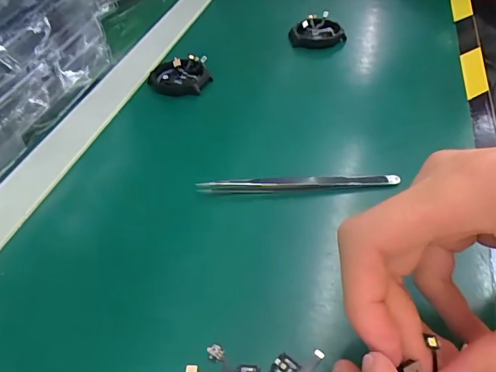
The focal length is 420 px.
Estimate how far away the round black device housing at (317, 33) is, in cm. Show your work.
Edges: (288, 33), (345, 34)
Physical span across the line of sight ~ 5.9 cm
Span in pixels = sqrt((345 - 288)**2 + (34 - 33)**2) = 57 px
Depth = focal length * physical span / span in pixels = 420 * 5.9 / 57 = 43.5 cm
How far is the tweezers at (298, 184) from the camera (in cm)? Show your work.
Edges: (196, 188), (401, 181)
Physical span across the line of sight ~ 13.6 cm
Span in pixels = sqrt((401 - 196)**2 + (188 - 181)**2) = 205 px
Depth = focal length * physical span / span in pixels = 420 * 13.6 / 205 = 27.9 cm
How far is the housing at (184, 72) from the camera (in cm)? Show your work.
Edges: (147, 83), (208, 71)
Physical span across the line of sight ~ 5.7 cm
Span in pixels = sqrt((208 - 147)**2 + (83 - 71)**2) = 62 px
Depth = focal length * physical span / span in pixels = 420 * 5.7 / 62 = 38.6 cm
